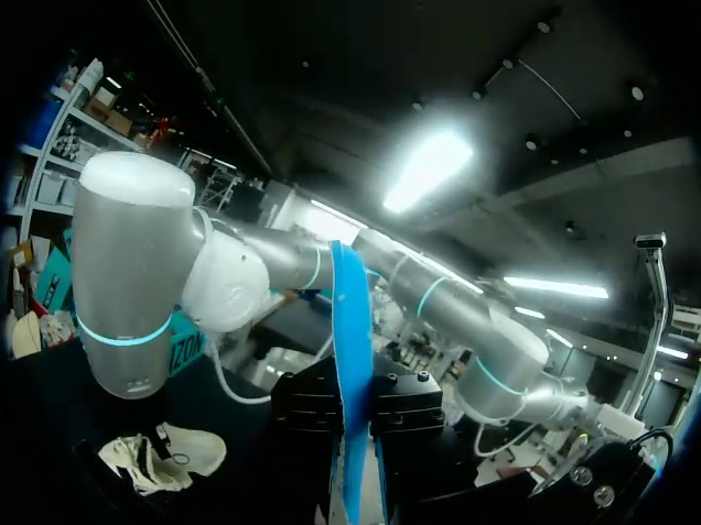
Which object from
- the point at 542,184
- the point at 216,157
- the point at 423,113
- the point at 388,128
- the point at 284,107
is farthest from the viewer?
the point at 216,157

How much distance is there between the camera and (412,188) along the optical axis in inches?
108.14

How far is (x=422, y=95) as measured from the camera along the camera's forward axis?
1.84 metres

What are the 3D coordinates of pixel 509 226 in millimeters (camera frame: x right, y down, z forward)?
(2507, -599, 3032)

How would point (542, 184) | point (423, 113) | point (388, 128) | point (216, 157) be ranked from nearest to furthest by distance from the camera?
point (542, 184), point (423, 113), point (388, 128), point (216, 157)

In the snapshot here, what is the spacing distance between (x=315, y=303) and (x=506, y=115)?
2.69 meters

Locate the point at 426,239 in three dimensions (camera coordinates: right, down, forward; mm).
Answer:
(1686, -525, 5020)

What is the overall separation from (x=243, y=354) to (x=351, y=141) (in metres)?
3.21

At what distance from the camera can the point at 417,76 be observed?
1636 mm

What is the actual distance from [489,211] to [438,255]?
220.1 cm

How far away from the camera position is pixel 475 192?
2839 mm

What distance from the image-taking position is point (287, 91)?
2.58m

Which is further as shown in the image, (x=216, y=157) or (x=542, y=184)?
(x=216, y=157)

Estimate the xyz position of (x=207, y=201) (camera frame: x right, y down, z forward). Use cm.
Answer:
(-291.3, -125.7, 400.3)

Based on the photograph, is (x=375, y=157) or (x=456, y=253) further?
(x=456, y=253)

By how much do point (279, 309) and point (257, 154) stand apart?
4.32 m

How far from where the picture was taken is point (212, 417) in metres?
0.44

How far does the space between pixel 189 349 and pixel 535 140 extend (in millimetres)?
2838

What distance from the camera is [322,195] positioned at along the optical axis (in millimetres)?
5301

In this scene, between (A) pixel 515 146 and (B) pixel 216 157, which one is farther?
(B) pixel 216 157

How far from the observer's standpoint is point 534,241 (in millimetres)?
2903

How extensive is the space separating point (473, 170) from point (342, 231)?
347.3 cm

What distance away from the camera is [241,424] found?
18.96 inches
